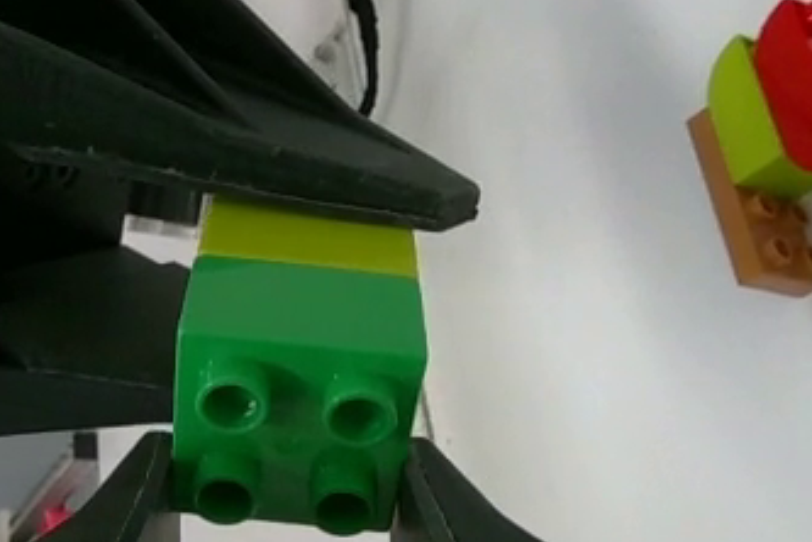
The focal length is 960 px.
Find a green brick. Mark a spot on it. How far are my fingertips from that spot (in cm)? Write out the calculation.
Where the fingertips would meet: pixel (289, 454), depth ≈ 14.9 cm
Green brick: pixel (298, 357), depth ≈ 12.0 cm
Forward = object depth - fingertip depth = 12.0 - 14.9 = -2.9 cm
Right of the fingertips ≈ 0.2 cm
Down from the fingertips ≈ -1.6 cm
Straight-line distance = sqrt(forward^2 + right^2 + down^2) = sqrt((-2.9)^2 + 0.2^2 + (-1.6)^2) = 3.3 cm
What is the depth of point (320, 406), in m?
0.12
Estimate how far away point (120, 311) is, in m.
0.18
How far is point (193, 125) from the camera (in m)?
0.14
